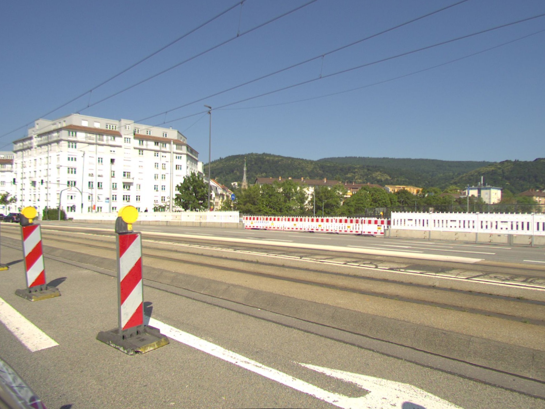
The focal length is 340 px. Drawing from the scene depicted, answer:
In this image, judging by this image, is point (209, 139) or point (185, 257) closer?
point (185, 257)

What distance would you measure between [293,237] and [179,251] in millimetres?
9695

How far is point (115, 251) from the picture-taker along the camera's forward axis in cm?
1033

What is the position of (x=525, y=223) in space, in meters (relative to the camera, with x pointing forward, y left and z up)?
(15.19, -11.36, -0.84)

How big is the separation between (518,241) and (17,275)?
18410 mm

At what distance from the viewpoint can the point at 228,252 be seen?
33.0ft

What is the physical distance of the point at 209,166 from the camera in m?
36.2

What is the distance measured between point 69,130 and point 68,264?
80.8m

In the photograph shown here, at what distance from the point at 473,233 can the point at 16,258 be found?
1849 cm

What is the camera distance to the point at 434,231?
17.7 m

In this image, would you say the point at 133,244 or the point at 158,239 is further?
the point at 158,239

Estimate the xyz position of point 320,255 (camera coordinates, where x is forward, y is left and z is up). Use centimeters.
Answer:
(938, -131, -137)

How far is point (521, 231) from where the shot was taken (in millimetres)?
15338

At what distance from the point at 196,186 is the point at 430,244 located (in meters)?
63.3

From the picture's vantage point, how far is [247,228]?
27663mm

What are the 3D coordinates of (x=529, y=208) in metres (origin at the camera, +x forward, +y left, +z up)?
(21.68, -16.50, -0.24)

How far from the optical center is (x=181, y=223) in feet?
111

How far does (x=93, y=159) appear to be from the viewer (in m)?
79.4

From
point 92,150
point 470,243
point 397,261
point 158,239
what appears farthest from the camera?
point 92,150

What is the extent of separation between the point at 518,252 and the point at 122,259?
1335 centimetres

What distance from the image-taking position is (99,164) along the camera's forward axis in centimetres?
8020

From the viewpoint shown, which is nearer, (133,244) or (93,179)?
(133,244)

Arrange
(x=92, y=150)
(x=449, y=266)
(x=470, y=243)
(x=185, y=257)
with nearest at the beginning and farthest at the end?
(x=449, y=266), (x=185, y=257), (x=470, y=243), (x=92, y=150)
